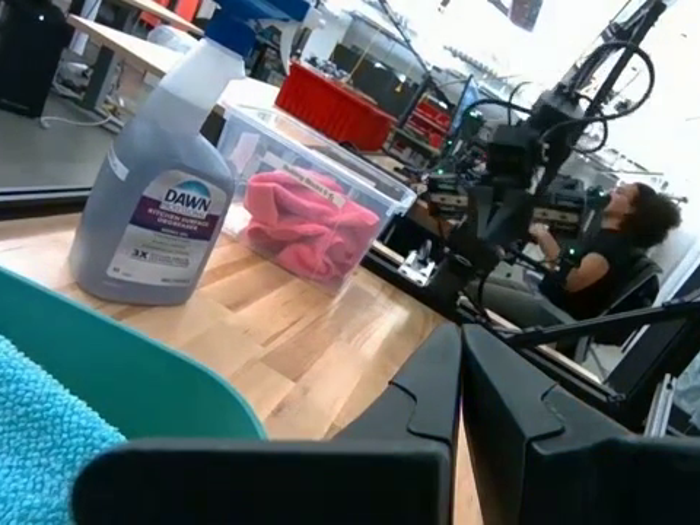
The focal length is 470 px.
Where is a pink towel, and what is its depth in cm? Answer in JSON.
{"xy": [315, 231], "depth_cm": 59.6}
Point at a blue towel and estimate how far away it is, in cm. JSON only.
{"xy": [29, 432], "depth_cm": 11.8}
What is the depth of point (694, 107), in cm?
518.1
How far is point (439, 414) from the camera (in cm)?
6.5
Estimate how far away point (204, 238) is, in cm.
39.8
